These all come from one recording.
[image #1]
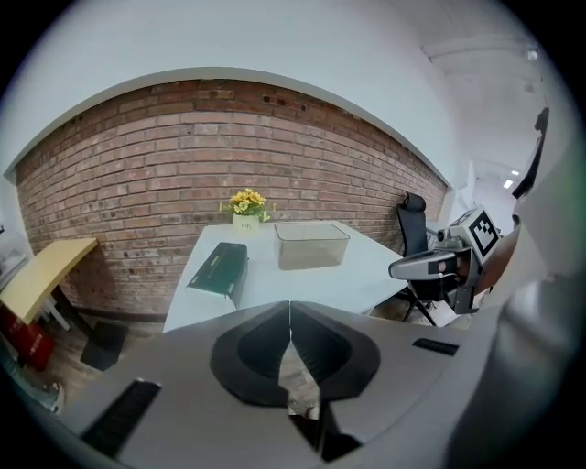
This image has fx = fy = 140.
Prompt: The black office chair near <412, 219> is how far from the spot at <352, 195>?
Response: roughly 29.6 in

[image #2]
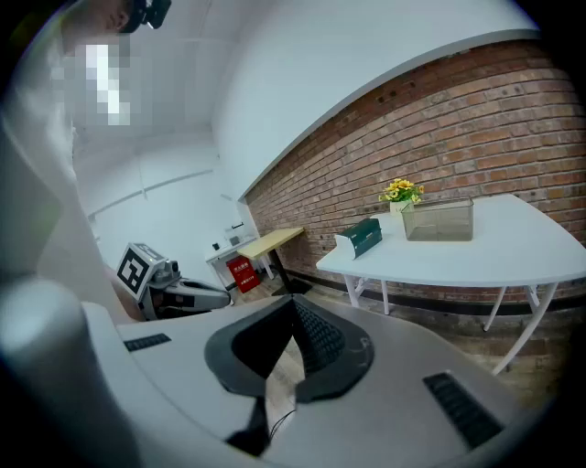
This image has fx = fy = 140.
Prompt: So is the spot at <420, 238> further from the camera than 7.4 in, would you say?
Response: yep

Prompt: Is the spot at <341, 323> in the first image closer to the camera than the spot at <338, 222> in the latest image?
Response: yep

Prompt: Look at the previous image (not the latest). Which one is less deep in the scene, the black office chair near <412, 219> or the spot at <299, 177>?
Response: the spot at <299, 177>

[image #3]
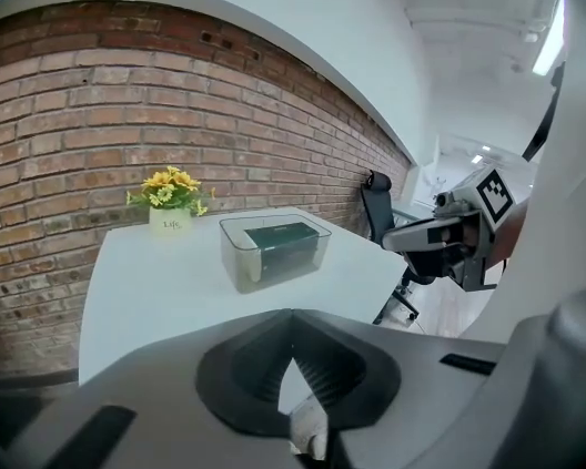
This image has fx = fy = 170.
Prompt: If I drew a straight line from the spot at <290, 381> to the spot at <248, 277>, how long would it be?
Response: roughly 6.6 in

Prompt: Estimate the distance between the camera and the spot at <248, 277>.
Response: roughly 10.8 in

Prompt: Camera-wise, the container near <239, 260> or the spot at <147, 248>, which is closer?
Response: the container near <239, 260>

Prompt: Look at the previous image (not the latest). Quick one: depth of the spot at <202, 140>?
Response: roughly 84.9 in

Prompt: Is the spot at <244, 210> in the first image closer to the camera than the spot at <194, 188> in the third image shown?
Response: nope

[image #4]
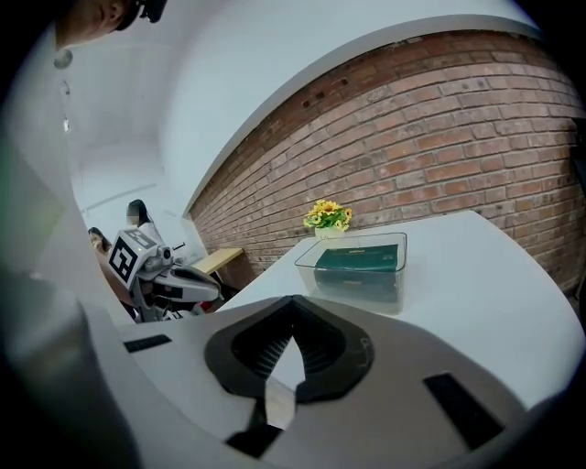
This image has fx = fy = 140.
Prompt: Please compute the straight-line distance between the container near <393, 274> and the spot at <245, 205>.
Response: roughly 40.4 in

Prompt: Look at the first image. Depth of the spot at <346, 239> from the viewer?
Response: roughly 15.2 in

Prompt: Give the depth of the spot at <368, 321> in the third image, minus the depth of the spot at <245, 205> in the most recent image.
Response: -29.3 in

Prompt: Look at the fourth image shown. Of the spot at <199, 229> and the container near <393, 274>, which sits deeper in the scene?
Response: the spot at <199, 229>

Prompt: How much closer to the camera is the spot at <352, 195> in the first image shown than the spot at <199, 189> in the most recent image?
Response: 12.5 in

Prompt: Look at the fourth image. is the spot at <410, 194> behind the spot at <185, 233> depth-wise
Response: nope

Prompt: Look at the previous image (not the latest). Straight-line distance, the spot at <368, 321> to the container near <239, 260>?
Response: roughly 9.9 in

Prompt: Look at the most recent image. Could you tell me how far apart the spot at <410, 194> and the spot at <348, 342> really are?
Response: roughly 23.5 in

